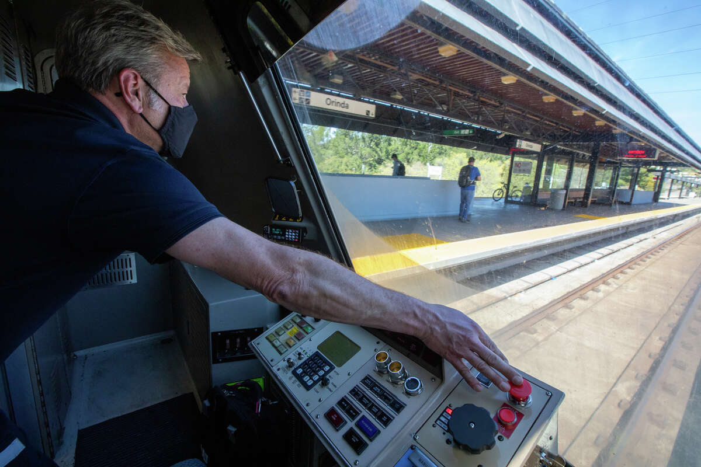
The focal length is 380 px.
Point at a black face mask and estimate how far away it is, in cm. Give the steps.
Location: (174, 126)
Edge pixels: (142, 76), (181, 156)
Apparent size = √((181 − 142)² + (156 − 76)²) = 89 px
Real size ≈ 17.3 cm
Distance = focal length × real size ÷ apparent size = 380 × 17.3 ÷ 89 = 73.9 cm
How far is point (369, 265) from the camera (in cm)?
109.6
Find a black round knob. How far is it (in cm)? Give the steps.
Location: (472, 428)
Edge pixels: (455, 409), (490, 449)
Apparent size = √((490 − 455)² + (449 − 409)²) = 53 px
Real size ≈ 7.4 cm
Distance = focal length × real size ÷ apparent size = 380 × 7.4 ÷ 53 = 53.1 cm
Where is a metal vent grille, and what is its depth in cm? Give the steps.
Location: (115, 273)
Edge pixels: (83, 289), (135, 262)
Apparent size = √((135 − 83)² + (289 − 262)²) = 59 px
Real size ≈ 19.8 cm
Distance = focal length × real size ÷ apparent size = 380 × 19.8 ÷ 59 = 127.5 cm
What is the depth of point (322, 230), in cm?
109.1
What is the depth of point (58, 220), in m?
0.441
